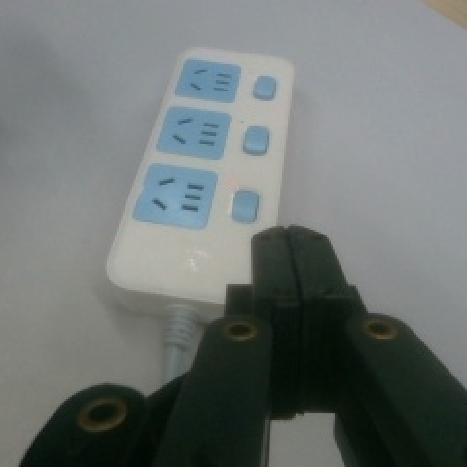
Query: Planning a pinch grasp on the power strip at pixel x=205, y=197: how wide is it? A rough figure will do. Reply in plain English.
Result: Maybe 70mm.
